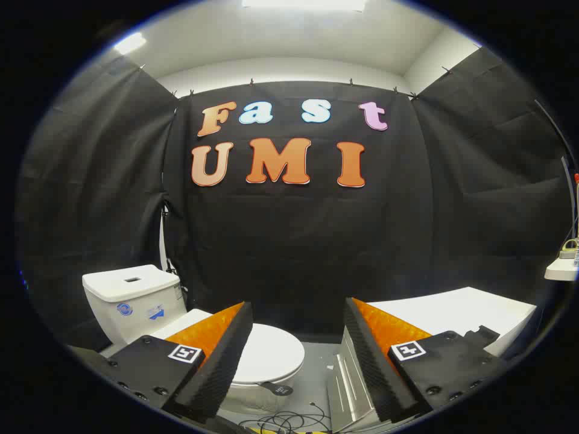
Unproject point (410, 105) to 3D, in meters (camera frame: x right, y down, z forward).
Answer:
(0.899, -1.004, 1.063)

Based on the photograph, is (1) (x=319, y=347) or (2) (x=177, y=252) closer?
(1) (x=319, y=347)

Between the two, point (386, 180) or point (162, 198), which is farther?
point (162, 198)

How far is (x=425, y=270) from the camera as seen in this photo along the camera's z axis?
3.281 ft

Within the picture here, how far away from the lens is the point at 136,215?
40.59 inches

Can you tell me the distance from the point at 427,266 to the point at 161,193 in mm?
1963

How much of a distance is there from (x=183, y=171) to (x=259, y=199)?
666 mm

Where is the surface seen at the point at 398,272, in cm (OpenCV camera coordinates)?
(67.0, 39.0, 103.7)

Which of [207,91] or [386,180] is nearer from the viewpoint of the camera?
[386,180]

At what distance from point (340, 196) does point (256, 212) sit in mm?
510

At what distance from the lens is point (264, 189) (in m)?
1.181

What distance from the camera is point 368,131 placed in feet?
3.632

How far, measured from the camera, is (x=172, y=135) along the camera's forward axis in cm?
125.4

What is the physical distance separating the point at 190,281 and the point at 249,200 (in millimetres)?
836

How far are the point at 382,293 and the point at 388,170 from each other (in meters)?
0.882

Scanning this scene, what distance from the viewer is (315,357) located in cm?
81.4

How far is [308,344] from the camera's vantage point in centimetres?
96.8

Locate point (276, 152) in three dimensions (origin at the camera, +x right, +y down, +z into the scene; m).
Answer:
(-0.085, -0.466, 1.178)

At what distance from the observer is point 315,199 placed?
113.5 cm

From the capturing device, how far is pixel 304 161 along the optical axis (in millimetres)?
1150

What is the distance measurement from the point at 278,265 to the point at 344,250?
1.328ft
